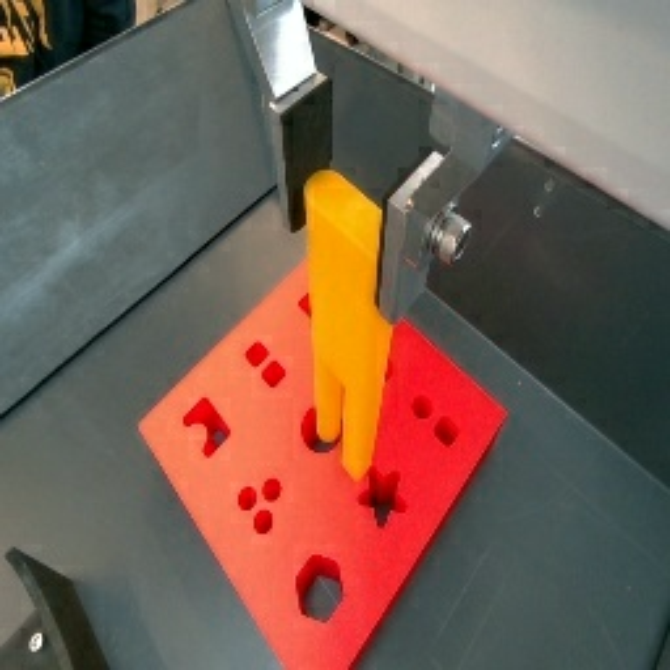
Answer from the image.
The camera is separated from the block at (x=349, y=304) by 6.4 inches.
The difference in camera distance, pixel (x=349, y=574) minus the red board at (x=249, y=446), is -2.0 inches.
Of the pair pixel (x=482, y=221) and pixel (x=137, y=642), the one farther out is pixel (x=482, y=221).
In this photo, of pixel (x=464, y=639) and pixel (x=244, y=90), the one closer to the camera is pixel (x=464, y=639).
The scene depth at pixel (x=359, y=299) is 6.1 inches.
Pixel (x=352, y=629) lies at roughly 11.1 inches from the camera.
